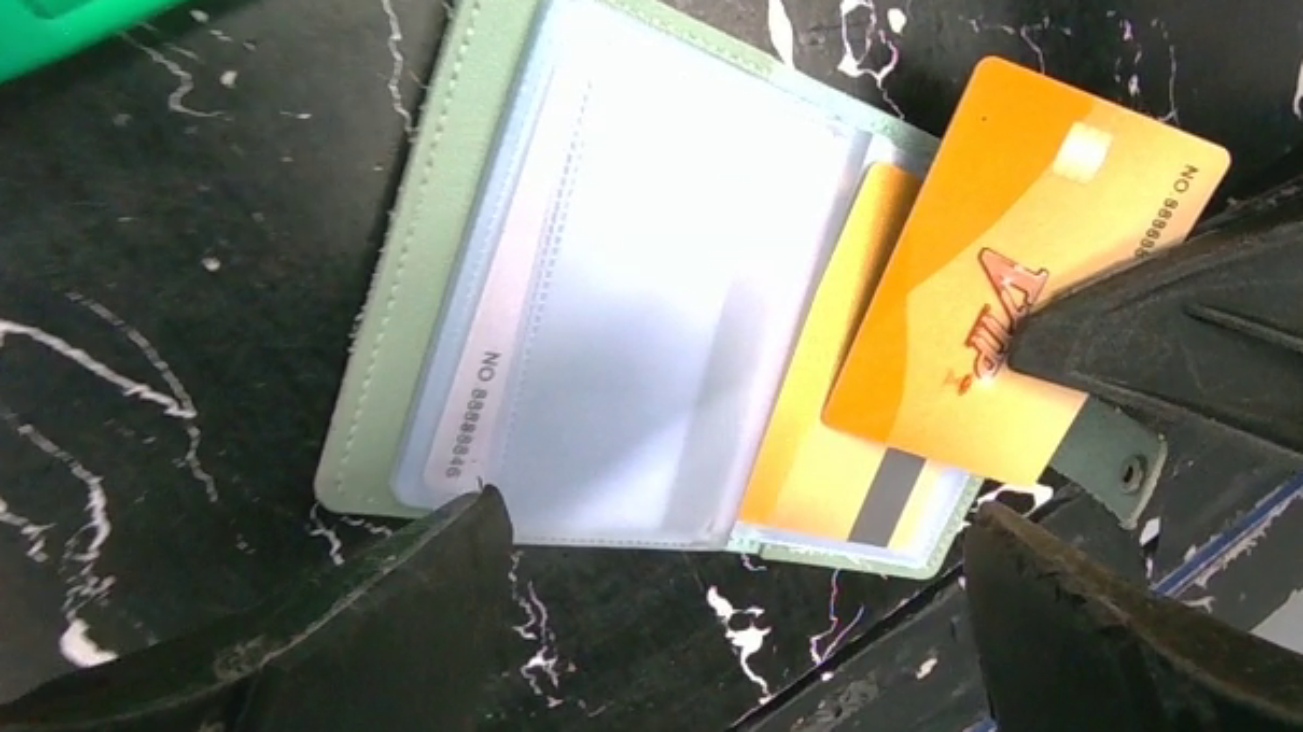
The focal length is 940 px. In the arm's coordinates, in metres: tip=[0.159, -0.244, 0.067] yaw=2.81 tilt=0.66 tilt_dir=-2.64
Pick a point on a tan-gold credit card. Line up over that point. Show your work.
Tan-gold credit card: pixel (1067, 184)
Spot straight below the gripper: (631, 413)
Error right in the image: about 0.084 m
Error up in the image: about 0.042 m
Image right, in the arm's axes = (cos(yaw), sin(yaw)) = (cos(2.81), sin(2.81)) = (-0.946, 0.326)
Image up, in the arm's axes = (-sin(yaw), cos(yaw)) = (-0.326, -0.946)
Move = error right * image right + error up * image up = 0.084 * (-0.946, 0.326) + 0.042 * (-0.326, -0.946) = (-0.093, -0.012) m
New position = tip + move = (0.159, -0.244) + (-0.093, -0.012) = (0.066, -0.256) m
Distance to move = sqrt((-0.093)^2 + (-0.012)^2) = 0.094 m
Lined up already (within 0.02 m)? 0.094 >= 0.02, so no
